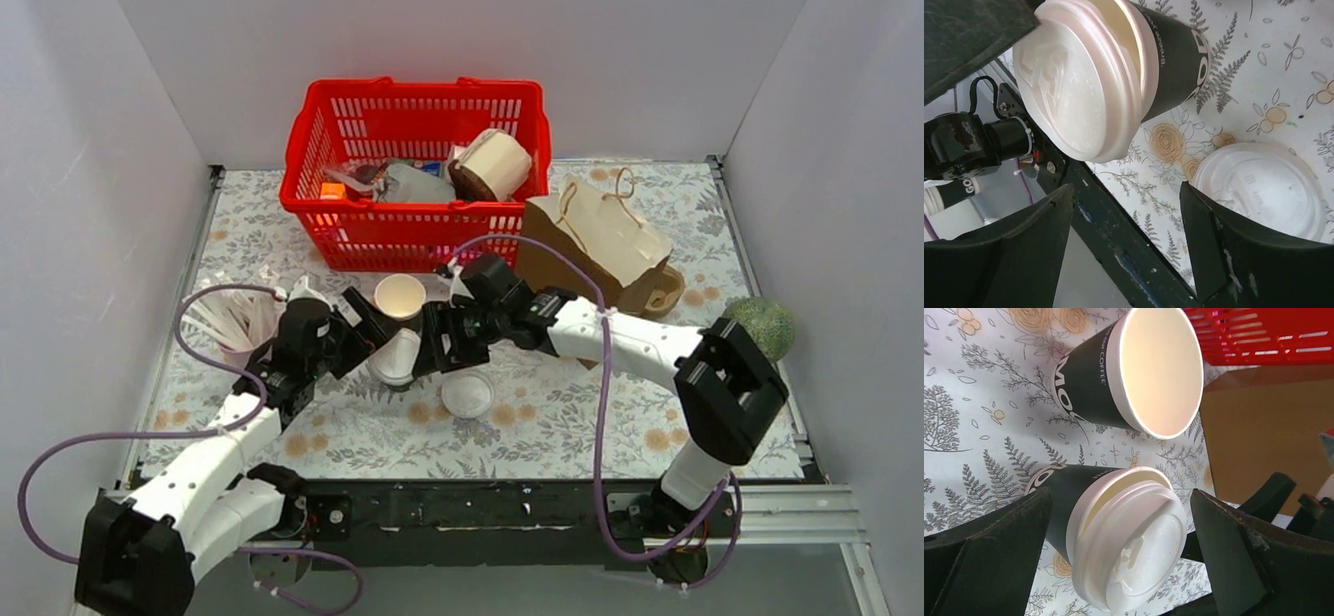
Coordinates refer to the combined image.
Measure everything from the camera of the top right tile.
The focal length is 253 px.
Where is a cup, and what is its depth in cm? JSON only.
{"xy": [1117, 71], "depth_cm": 11.0}
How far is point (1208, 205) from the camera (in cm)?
10.6
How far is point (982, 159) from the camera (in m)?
0.33
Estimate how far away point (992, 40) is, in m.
0.09
